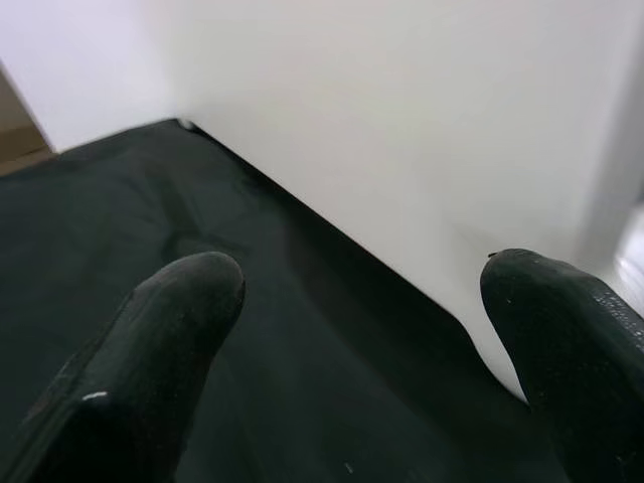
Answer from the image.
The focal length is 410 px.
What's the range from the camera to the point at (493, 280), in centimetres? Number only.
9.4
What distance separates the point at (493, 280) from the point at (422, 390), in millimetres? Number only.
114
